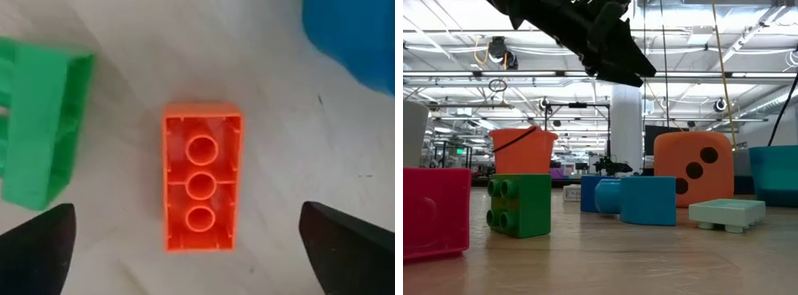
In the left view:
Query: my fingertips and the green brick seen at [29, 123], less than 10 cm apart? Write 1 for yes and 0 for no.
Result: 1
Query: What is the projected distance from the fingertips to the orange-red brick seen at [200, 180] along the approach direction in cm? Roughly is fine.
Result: about 4 cm
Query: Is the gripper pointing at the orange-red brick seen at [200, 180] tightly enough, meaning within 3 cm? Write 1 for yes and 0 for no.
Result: 1
